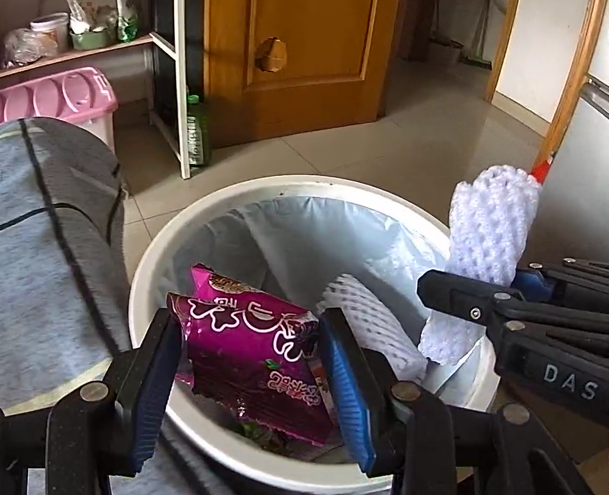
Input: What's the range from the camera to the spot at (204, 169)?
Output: 1187 mm
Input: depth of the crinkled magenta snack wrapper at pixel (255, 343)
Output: 111 mm
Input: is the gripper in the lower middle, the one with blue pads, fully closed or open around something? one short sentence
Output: It's partly open, with its jaws on either side of a wrapper.
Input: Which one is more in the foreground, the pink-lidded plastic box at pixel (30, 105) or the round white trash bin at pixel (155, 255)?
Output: the round white trash bin
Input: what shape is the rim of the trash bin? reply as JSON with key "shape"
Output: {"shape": "round"}
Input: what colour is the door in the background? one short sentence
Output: The door is orange-brown.
